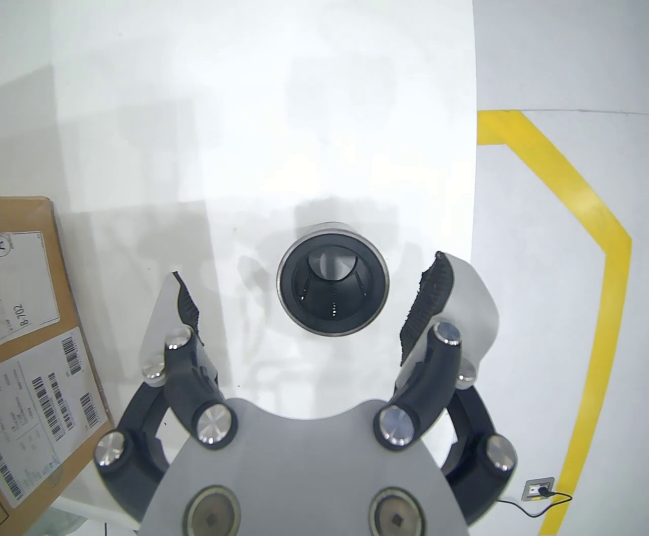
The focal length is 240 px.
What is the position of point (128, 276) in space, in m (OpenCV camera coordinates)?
(-0.153, 0.014, 0.194)

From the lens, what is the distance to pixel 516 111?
645 mm

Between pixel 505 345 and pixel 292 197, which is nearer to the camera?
pixel 292 197

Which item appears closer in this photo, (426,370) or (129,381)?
(426,370)

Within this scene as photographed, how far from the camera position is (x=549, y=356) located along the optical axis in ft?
2.433

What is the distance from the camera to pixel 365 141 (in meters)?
0.156

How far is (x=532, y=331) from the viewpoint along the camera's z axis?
2.415 ft

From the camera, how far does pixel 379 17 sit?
0.138 m

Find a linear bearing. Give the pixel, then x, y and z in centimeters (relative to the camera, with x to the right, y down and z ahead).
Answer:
(332,305), at (0.9, 2.3, 12.1)

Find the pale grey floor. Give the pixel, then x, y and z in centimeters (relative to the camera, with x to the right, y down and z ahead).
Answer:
(532,305), at (70.3, 14.8, 72.3)

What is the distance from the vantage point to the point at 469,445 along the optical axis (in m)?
0.068

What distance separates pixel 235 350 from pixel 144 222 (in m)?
0.124

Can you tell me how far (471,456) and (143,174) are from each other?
23.8cm

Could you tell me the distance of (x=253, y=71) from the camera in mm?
152

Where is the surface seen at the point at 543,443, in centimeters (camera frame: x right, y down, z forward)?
(86.5, 69.1, 79.2)

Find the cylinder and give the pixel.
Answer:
(332, 285)

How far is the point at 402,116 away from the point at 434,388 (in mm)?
155

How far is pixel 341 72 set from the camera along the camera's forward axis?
147mm

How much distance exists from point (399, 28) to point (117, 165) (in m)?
0.217

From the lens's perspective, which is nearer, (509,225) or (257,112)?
(257,112)
